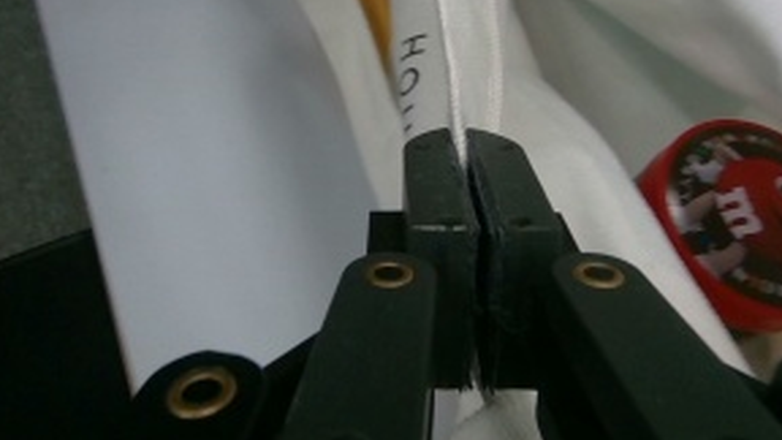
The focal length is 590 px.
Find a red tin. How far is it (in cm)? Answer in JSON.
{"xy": [745, 224], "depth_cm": 16.8}
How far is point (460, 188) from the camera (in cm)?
9.0
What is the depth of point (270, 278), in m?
0.224
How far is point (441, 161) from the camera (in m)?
0.097
